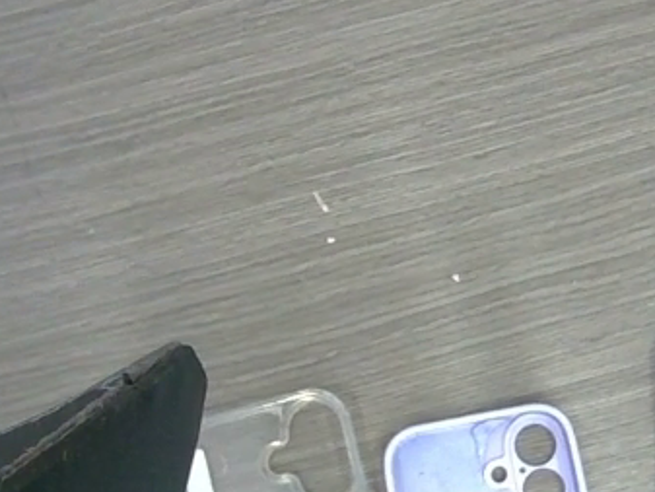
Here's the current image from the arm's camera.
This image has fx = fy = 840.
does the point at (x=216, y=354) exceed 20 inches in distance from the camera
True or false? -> False
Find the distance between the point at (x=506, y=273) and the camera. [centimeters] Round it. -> Looks like 34 centimeters.
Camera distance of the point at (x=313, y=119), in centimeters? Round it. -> 38 centimeters from the camera.
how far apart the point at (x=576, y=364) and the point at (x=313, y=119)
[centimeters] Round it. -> Just about 16 centimeters.
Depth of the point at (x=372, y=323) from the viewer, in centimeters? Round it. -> Its depth is about 35 centimeters.
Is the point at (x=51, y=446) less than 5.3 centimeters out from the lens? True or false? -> False
